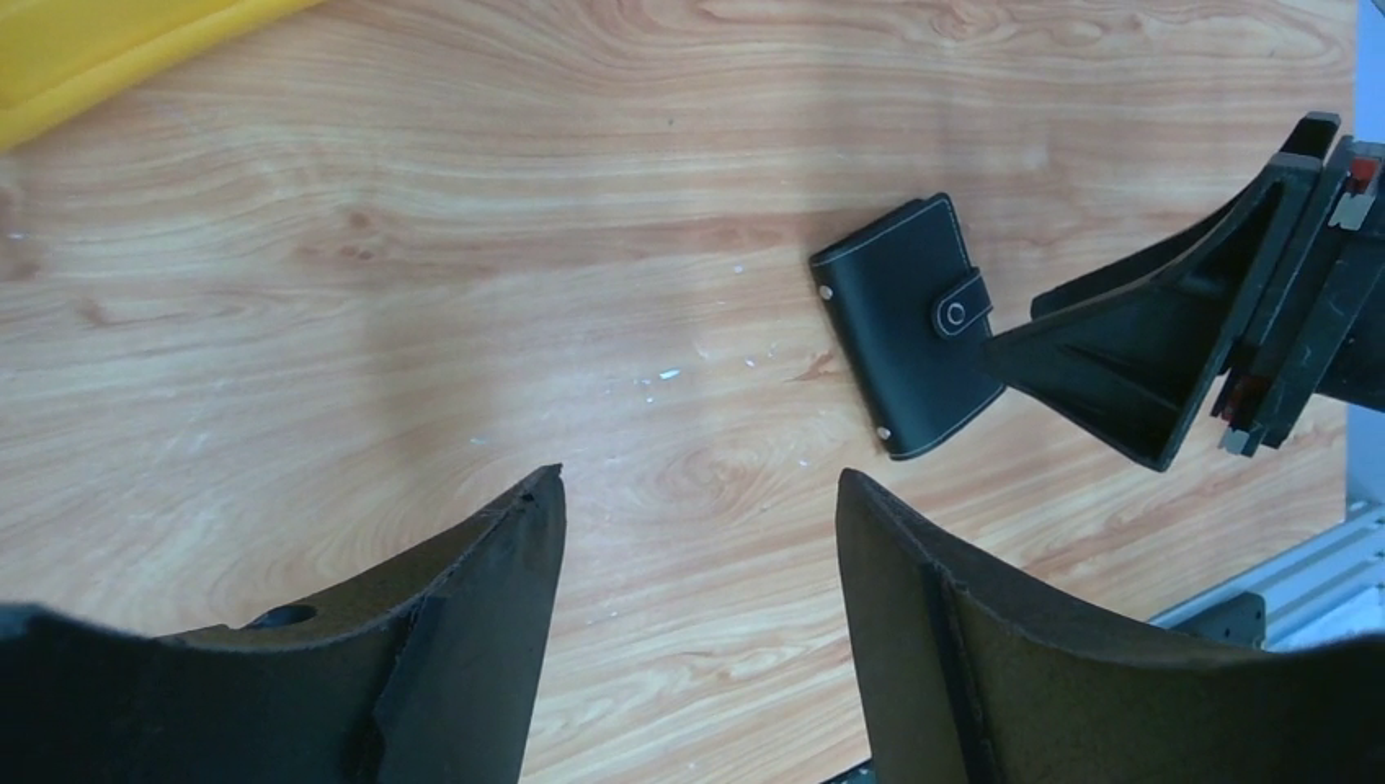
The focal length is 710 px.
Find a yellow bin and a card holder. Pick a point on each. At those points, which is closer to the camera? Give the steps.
Yellow bin: pixel (84, 48), depth ≈ 16.9 cm
Card holder: pixel (902, 286), depth ≈ 31.7 cm
Depths: 16.9 < 31.7
Closer: yellow bin
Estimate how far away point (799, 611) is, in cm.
32.9
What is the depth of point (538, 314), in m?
0.263
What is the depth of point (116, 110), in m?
0.202
